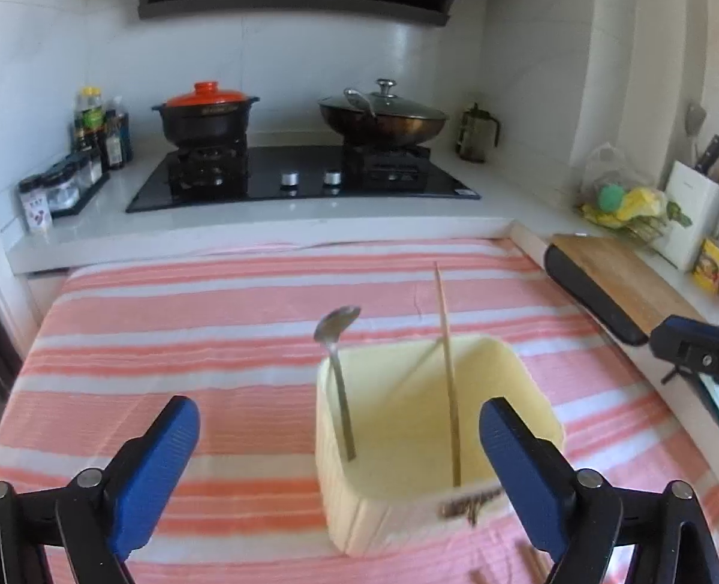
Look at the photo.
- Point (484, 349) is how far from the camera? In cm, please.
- 30.0 cm
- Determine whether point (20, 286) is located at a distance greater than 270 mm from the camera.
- yes
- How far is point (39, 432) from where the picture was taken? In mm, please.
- 267 mm
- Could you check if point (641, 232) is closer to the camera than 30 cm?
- no
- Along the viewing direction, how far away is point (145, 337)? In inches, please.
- 16.3 in
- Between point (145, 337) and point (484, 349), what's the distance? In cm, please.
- 39.5 cm
